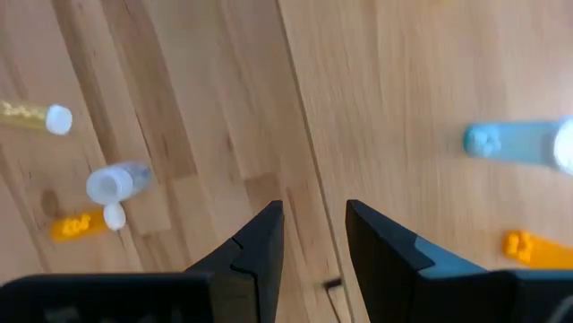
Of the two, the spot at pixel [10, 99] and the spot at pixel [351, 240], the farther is the spot at pixel [10, 99].
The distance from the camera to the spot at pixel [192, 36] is 29.8 cm.
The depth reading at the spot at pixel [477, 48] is 18.6 cm.
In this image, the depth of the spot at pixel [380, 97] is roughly 18.2 cm.
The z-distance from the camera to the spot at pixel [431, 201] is 19.4 cm.
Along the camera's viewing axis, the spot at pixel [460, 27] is 18.3 cm out.
